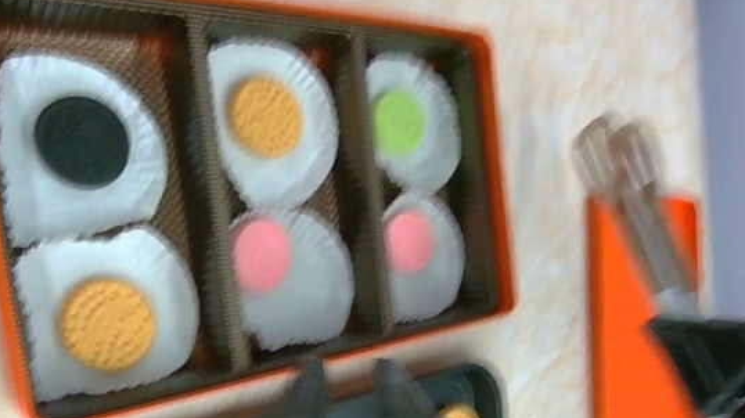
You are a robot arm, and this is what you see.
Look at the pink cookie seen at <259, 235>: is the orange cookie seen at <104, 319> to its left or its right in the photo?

left

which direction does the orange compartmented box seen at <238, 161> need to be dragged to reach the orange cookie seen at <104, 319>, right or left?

left

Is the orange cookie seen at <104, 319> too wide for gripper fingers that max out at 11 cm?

no

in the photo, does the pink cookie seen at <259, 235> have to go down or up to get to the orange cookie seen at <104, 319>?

down

